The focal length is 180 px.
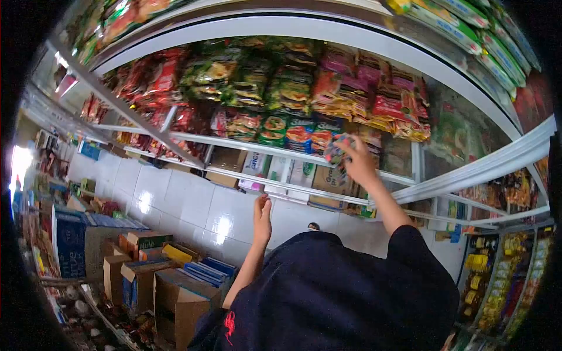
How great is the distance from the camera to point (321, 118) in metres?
0.680

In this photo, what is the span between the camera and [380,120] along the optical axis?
0.452 metres

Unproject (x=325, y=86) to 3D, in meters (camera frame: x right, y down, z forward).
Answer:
(0.099, -0.228, 0.406)

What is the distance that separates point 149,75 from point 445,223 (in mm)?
1889

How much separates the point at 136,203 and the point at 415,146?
2.076 m

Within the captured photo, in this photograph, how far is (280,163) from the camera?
100.2 centimetres

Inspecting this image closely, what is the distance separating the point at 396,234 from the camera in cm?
31.9

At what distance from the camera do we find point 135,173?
54.46 inches

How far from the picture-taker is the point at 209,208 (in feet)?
4.352

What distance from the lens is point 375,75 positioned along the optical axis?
0.402 m

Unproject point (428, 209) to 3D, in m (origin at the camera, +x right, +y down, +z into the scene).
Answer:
(0.939, 0.213, 0.907)

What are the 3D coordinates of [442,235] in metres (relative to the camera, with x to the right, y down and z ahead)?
(1.383, 0.518, 1.081)

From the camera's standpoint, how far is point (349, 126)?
77.6cm

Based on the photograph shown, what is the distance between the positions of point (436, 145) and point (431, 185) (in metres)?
0.134

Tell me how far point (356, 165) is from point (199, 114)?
77.0cm

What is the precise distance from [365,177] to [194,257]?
1.139 meters

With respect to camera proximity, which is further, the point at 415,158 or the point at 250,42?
the point at 415,158

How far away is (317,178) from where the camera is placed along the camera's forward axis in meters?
0.994

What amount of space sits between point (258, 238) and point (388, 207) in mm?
304
